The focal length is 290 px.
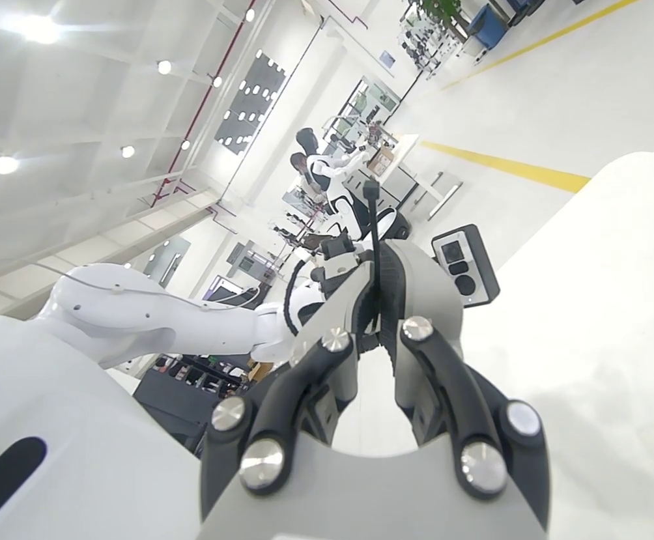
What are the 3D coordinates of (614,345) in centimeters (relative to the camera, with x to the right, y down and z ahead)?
(38.3, 10.1, 32.9)

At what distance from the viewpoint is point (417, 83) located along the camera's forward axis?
5.807m

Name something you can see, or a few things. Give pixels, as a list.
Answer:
- zip tie (375, 217)

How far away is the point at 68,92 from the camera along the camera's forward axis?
4451 millimetres

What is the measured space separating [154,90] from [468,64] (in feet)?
17.716

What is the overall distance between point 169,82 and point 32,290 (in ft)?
12.780

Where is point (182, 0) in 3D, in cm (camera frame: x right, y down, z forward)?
(-220.2, -424.0, 486.6)

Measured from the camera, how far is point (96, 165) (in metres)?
5.426

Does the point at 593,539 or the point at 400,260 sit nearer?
the point at 400,260

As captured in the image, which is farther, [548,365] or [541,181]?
[541,181]

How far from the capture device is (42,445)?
0.261m

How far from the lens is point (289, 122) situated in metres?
6.533

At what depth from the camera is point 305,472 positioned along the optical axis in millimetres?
61

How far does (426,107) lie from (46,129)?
5.828 m

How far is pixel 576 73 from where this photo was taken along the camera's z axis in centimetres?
187.0

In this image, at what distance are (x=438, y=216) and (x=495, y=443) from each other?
2800 mm

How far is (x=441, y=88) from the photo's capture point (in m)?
5.150

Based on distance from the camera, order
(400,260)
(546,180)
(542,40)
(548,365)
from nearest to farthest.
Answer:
(400,260) < (548,365) < (546,180) < (542,40)
